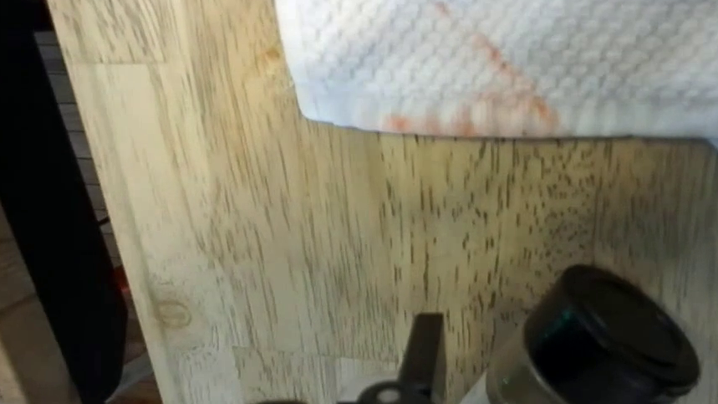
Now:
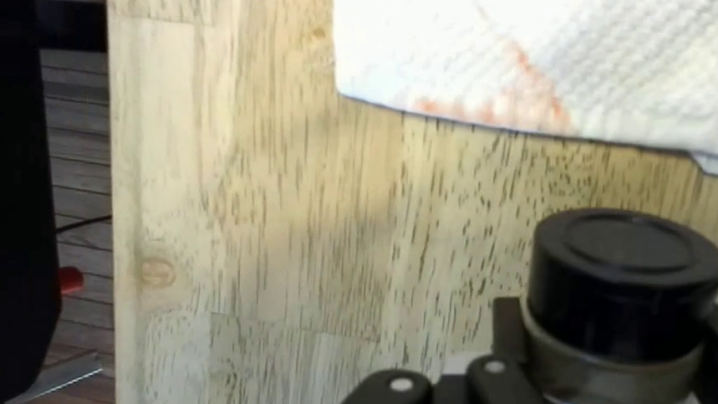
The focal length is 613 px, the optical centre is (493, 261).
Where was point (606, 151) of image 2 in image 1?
[607, 145]
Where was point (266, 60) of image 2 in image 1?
[226, 91]
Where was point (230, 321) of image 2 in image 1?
[251, 353]
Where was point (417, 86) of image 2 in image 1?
[385, 102]
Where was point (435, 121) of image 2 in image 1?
[413, 136]
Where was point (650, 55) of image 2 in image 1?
[644, 30]
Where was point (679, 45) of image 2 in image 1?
[677, 13]
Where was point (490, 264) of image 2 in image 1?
[497, 277]
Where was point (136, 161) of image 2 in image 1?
[128, 209]
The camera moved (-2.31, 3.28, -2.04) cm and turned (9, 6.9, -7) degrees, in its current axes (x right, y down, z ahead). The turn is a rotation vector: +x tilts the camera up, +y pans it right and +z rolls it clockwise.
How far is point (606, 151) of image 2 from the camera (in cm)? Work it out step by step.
Match in image 1: (607, 145)
Lens distortion: small
Without the rotation = (607, 145) rotated by (-9, -6.9, 7) degrees = (538, 253)
Disparity in y = 253 - 151 = 102 px
Pixels from centre = 253 - 261 = -8 px
Depth = (focal length · move down - pixels from centre · move ahead) / disparity = (613 · 3.28 - (-8) · (-2.04)) / 102 = (2010.64 - 16.32) / 102 = 1994.32 / 102 = 19.6 cm
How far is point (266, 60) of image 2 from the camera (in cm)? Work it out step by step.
Match in image 1: (226, 91)
Lens distortion: small
Without the rotation = (226, 91) rotated by (-9, -6.9, 7) degrees = (163, 148)
Disparity in x = 163 - 266 = -103 px
Pixels from centre = 163 - 493 = -330 px
Depth = (focal length · move right - pixels from centre · move ahead) / disparity = (613 · (-2.31) - (-330) · (-2.04)) / (-103) = (-1416.03 - 673.2) / (-103) = -2089.23 / (-103) = 20.3 cm
